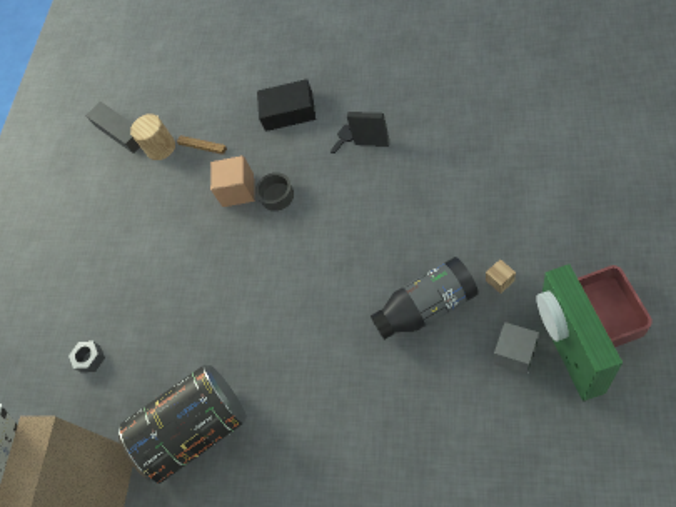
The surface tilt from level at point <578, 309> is 0°.
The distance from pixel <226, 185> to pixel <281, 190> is 3 inches.
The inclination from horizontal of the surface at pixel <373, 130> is 90°.
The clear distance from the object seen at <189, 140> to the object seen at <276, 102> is 2 inches.
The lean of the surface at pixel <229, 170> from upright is 90°.
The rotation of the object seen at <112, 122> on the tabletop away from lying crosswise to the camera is 41°.
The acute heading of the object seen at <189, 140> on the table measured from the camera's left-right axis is 22°.
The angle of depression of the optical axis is 60°.
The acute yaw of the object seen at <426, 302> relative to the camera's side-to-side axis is 28°.
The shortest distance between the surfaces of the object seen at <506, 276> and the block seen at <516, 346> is 2 inches.
